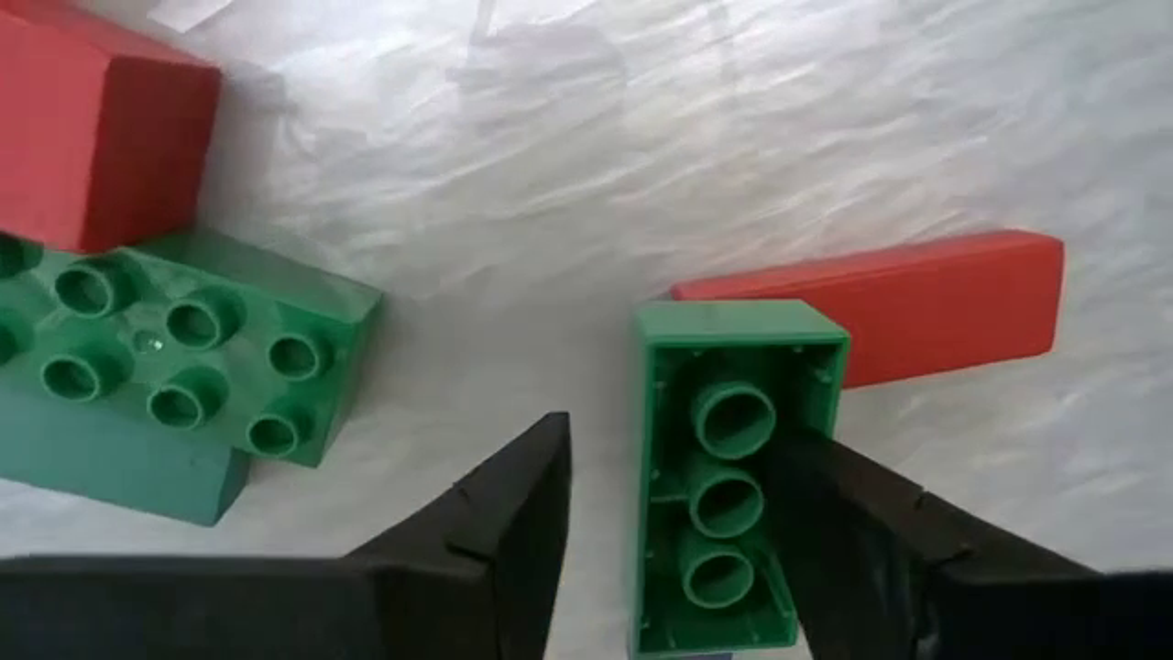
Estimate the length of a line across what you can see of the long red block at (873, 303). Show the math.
Physical span ≈ 2.6 cm
Endpoints: (865, 254), (886, 380)
Apparent span = √((886 - 865)² + (380 - 254)²) = 128 px
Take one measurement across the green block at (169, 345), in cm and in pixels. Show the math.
Physical span ≈ 3.5 cm
Endpoints: (149, 421), (200, 231)
Apparent span = √((200 - 149)² + (421 - 231)²) = 197 px
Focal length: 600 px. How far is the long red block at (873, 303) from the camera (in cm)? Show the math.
Depth = focal length · physical span / apparent span = 600 · 2.6 / 128 = 12.2 cm
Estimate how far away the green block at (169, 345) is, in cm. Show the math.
Depth = focal length · physical span / apparent span = 600 · 3.5 / 197 = 10.7 cm
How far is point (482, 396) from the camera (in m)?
0.135
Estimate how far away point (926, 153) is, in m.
0.124
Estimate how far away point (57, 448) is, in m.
0.112
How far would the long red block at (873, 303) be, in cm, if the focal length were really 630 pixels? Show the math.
Depth = focal length · physical span / apparent span = 630 · 2.6 / 128 = 12.8 cm
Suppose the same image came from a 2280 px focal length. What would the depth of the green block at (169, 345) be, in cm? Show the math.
Depth = focal length · physical span / apparent span = 2280 · 3.5 / 197 = 40.5 cm
